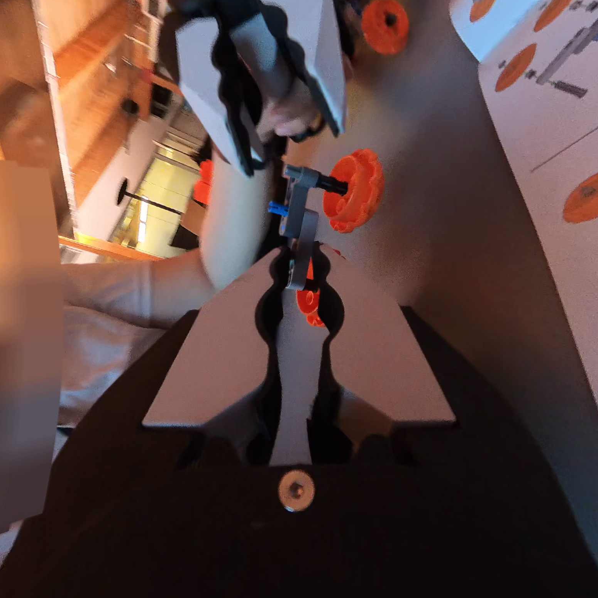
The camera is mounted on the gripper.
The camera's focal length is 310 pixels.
How far away does the point at (424, 1) sit from the point where this was shot? -> 21.8 cm
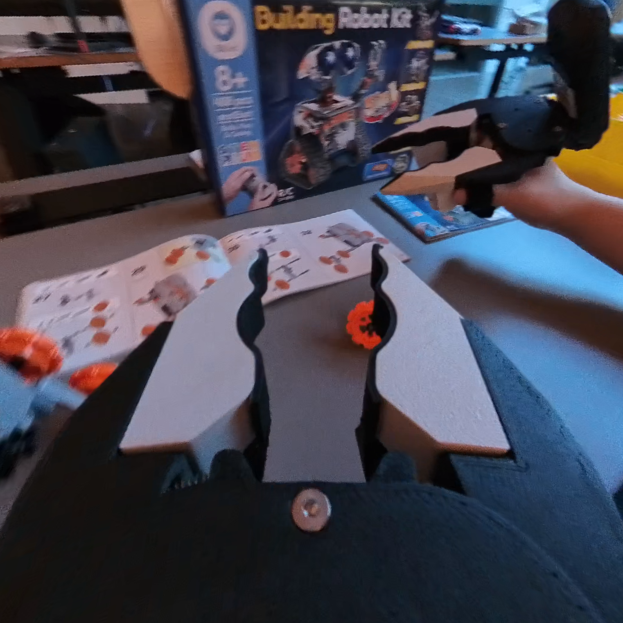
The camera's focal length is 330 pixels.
How far away does the point at (569, 276) sit from the point where this was shot? -> 34.0 cm
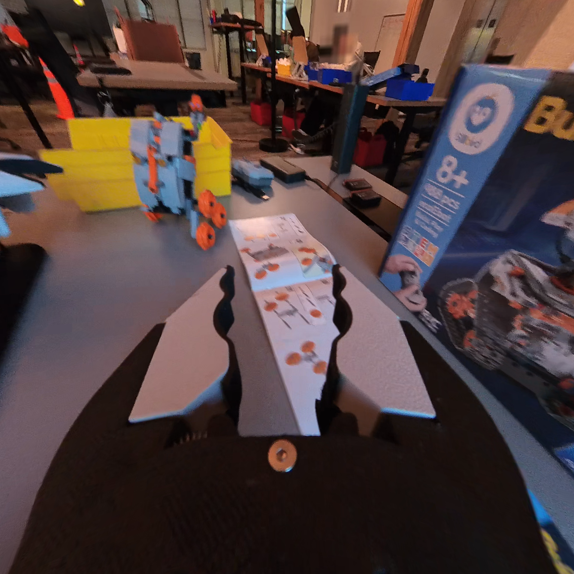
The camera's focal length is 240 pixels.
How far away does the point at (203, 527) sit from the point where this was shot? -> 4.1 cm
